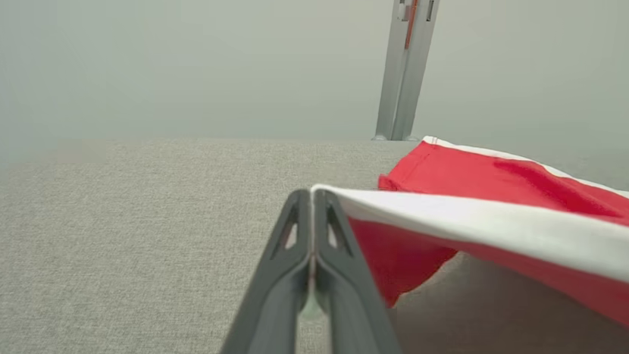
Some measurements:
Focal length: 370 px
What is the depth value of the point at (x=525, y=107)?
762 millimetres
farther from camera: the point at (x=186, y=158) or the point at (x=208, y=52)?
the point at (x=208, y=52)
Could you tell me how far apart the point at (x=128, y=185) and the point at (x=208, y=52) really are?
409 millimetres
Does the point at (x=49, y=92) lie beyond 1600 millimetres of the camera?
no
